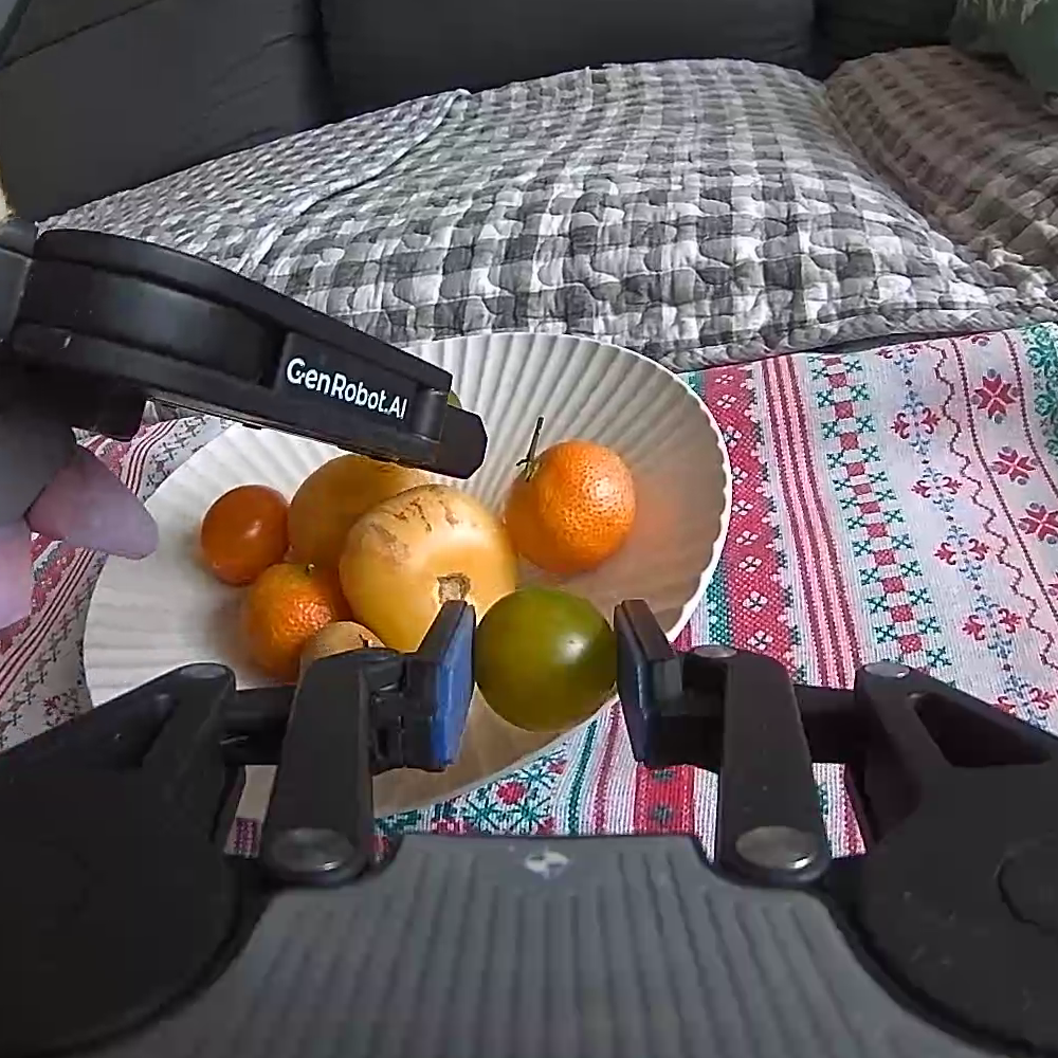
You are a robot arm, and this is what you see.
I need the actual distance from the big yellow fruit at (427,553) to the small orange tomato at (243,531), not the on-screen one.
A) 3.1 inches
B) 5.8 inches
Answer: A)
How far does the camera sit from the dark green tomato at (545,637)?
A) 11.4 inches
B) 5.3 inches
C) 7.8 inches
Answer: B)
Give the 3D distance separating the stemmed tangerine at (573,505) and the white ribbed plate at (654,404).
A) 4.3 inches
B) 2.4 inches
Answer: B)
Which is farther from the spot the photo was taken from, the big yellow fruit at (427,553) or the white ribbed plate at (654,404)?
A) the white ribbed plate
B) the big yellow fruit
Answer: A)
Set the gripper width for the stemmed tangerine at (573,505): how wide is it?
A) 1.0 inches
B) 2.6 inches
C) 0.6 inches
D) 1.6 inches
Answer: D)
Which is farther out, the stemmed tangerine at (573,505) or the small orange tomato at (243,531)?
A) the small orange tomato
B) the stemmed tangerine
Answer: A)
